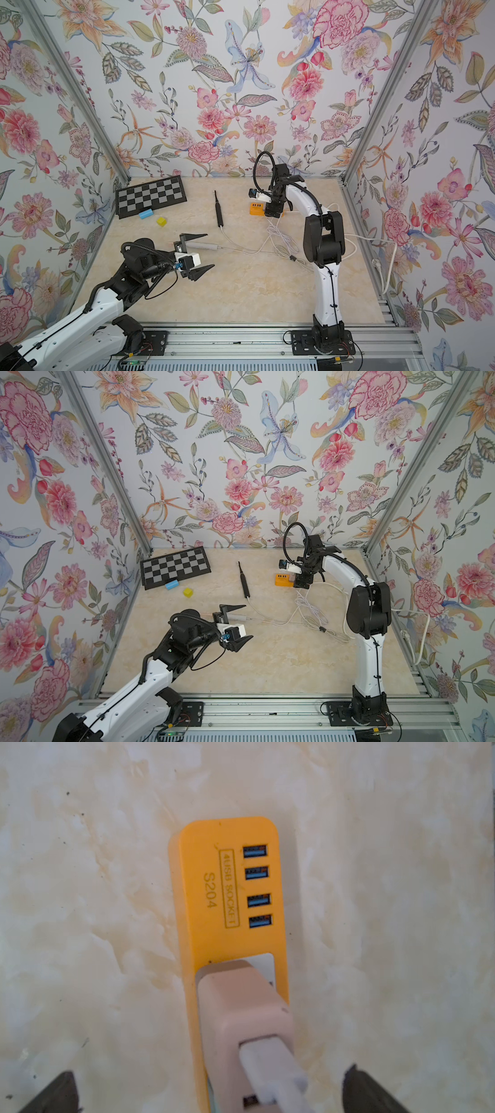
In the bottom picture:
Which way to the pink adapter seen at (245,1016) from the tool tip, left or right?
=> Right
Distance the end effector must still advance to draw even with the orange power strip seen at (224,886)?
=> Roughly 2.7 in
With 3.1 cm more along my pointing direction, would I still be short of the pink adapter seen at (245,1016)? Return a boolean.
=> False
